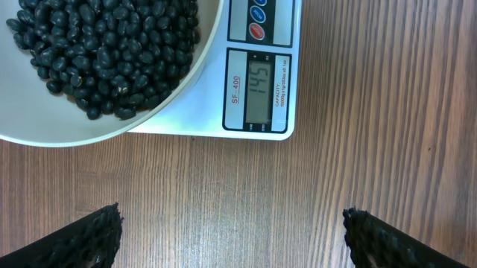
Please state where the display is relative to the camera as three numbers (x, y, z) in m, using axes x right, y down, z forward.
[0.016, -0.015, 0.202]
